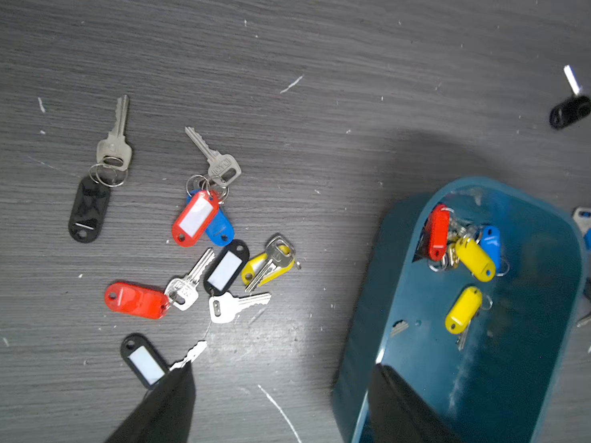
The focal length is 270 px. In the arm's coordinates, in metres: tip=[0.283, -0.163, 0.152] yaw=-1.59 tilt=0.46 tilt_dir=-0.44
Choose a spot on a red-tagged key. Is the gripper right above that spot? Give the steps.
Red-tagged key: pixel (129, 299)
Where the gripper would land: (242, 287)
Gap right in the picture ~ -0.090 m
Gap up in the picture ~ -0.005 m
Picture right, in the arm's axes = (cos(yaw), sin(yaw)) = (cos(-1.59), sin(-1.59)) = (-0.019, -1.000)
Picture up, in the arm's axes = (-sin(yaw), cos(yaw)) = (1.000, -0.019)
Move = gap right * picture right + gap up * picture up = -0.090 * (-0.019, -1.000) + (-0.005) * (1.000, -0.019) = (-0.003, 0.090) m
New position = tip + move = (0.283, -0.163) + (-0.003, 0.090) = (0.280, -0.073) m
Length of the move = sqrt((-0.003)**2 + 0.090**2) = 0.090 m
Lined up (within 0.02 m)? 0.090 >= 0.02, so no
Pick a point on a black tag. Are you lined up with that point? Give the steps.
Black tag: pixel (91, 201)
Where the gripper would land: (242, 287)
Gap right in the picture ~ -0.113 m
Gap up in the picture ~ 0.068 m
Picture right, in the arm's axes = (cos(yaw), sin(yaw)) = (cos(-1.59), sin(-1.59)) = (-0.019, -1.000)
Picture up, in the arm's axes = (-sin(yaw), cos(yaw)) = (1.000, -0.019)
Move = gap right * picture right + gap up * picture up = -0.113 * (-0.019, -1.000) + 0.068 * (1.000, -0.019) = (0.070, 0.112) m
New position = tip + move = (0.283, -0.163) + (0.070, 0.112) = (0.353, -0.051) m
Length of the move = sqrt(0.070**2 + 0.112**2) = 0.132 m
Lined up (within 0.02 m)? 0.132 >= 0.02, so no
